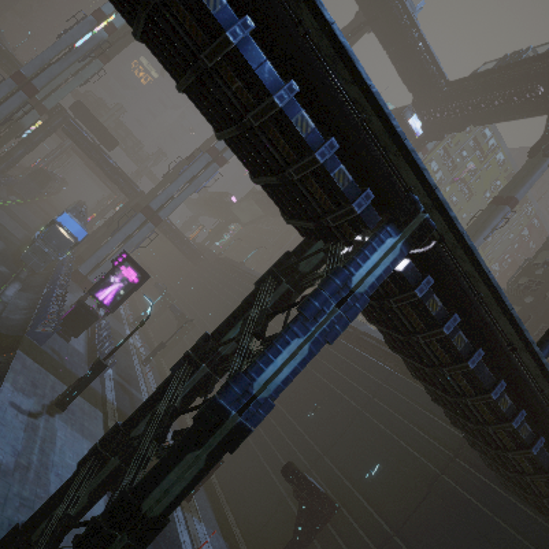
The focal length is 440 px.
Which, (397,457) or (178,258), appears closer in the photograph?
(397,457)

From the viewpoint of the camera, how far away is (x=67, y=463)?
611 inches

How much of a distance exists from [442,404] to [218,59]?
468 inches

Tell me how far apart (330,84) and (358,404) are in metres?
20.4

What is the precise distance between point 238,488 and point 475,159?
218 ft

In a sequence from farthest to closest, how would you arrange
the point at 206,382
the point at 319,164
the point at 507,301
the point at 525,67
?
the point at 525,67
the point at 206,382
the point at 507,301
the point at 319,164

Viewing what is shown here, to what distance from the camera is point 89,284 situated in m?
42.0

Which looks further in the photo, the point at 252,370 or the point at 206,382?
the point at 206,382

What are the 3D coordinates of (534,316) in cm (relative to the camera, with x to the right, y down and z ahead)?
(2056, 328, 3483)

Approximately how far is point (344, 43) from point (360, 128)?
1.63 meters

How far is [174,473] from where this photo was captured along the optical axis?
8.58 m

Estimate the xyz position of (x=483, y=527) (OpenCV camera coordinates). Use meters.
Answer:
(7.72, 9.29, 16.58)

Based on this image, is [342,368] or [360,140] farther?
[342,368]

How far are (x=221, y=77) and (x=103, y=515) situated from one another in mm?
8455

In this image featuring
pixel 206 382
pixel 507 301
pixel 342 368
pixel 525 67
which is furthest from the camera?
pixel 525 67

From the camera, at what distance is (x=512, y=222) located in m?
78.2

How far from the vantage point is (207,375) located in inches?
445

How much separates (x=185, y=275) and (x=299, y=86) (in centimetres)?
5902

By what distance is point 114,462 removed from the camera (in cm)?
1091

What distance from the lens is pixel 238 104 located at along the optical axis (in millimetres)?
8338

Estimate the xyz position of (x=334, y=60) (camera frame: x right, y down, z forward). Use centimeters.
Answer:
(115, -410, 820)

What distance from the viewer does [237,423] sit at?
892 cm

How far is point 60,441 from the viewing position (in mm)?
16335
